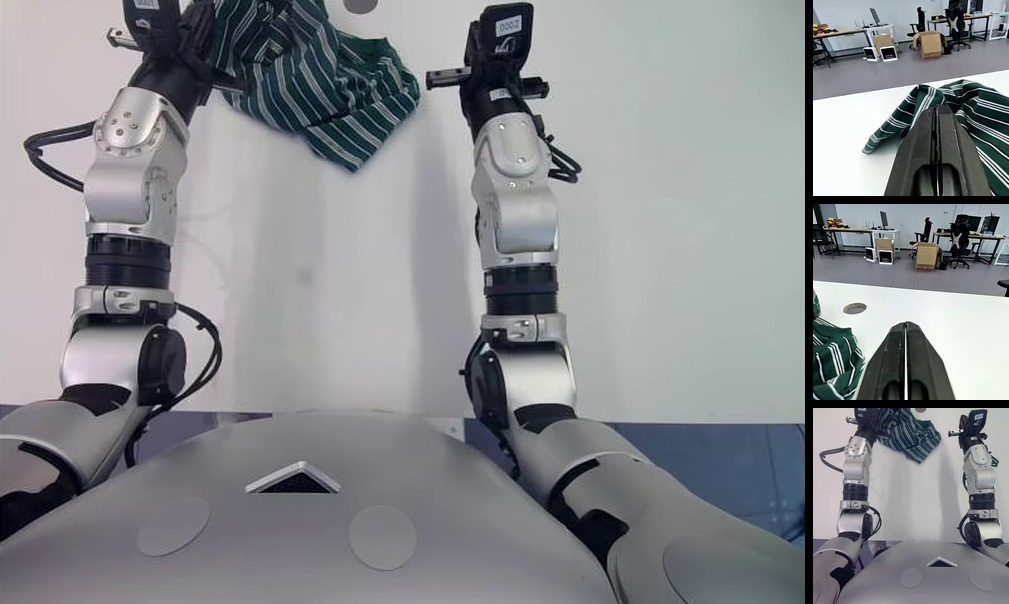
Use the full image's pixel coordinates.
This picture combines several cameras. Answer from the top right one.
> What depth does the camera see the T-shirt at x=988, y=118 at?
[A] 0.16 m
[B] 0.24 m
[A]
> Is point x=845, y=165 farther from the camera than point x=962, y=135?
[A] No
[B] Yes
[B]
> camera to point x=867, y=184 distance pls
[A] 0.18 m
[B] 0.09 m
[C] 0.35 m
[A]
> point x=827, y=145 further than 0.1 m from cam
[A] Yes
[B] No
[A]
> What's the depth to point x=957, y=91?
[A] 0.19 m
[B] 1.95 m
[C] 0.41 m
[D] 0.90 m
[A]
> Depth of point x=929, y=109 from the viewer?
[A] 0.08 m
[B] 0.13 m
[A]
